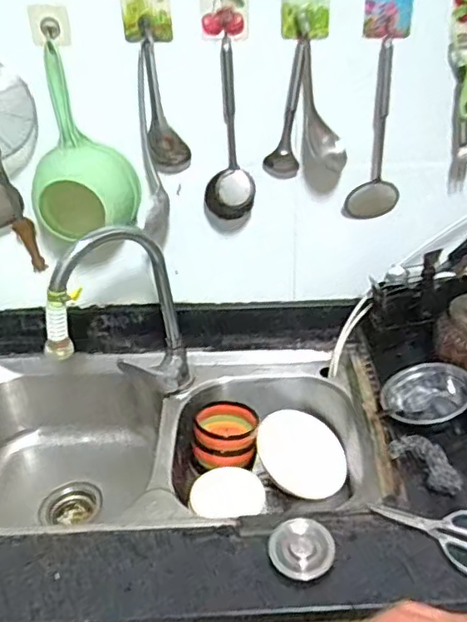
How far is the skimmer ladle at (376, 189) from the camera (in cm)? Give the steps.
Endpoints: (392, 40), (351, 219)
Actual span ≈ 31.1 cm
Apparent span = √((392 - 351)² + (219 - 40)²) = 184 px
Focal length ≈ 600 px
Depth = focal length × actual span / apparent span = 600 × 31.1 / 184 = 101.4 cm
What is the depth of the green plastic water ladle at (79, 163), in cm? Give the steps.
Endpoints: (54, 41), (40, 225)
Actual span ≈ 29.8 cm
Apparent span = √((54 - 40)² + (225 - 41)²) = 185 px
Depth = focal length × actual span / apparent span = 600 × 29.8 / 185 = 96.6 cm
